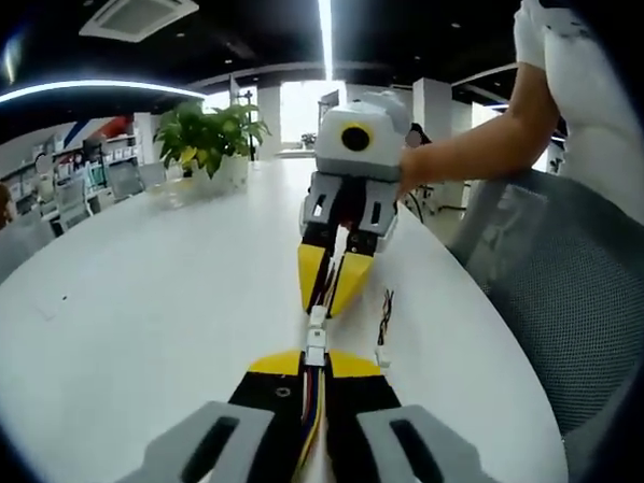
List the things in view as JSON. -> ["white table", "potted plant", "grippers with yellow tips", "wires with white connectors", "mesh chairs", "person's arm", "ceiling lights"]
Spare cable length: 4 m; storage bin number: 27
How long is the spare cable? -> The spare cable is 4 m long.
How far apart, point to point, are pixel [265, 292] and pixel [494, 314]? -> ~25.4 cm
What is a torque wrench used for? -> It tightens bolts or nuts to a set torque.
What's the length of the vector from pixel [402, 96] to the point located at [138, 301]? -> ~640.0 cm
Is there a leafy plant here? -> Yes, a green one.
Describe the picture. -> Two yellow-tipped grippers hold wires joined at white connectors over a white table in an office, with a person's arm at the right one.
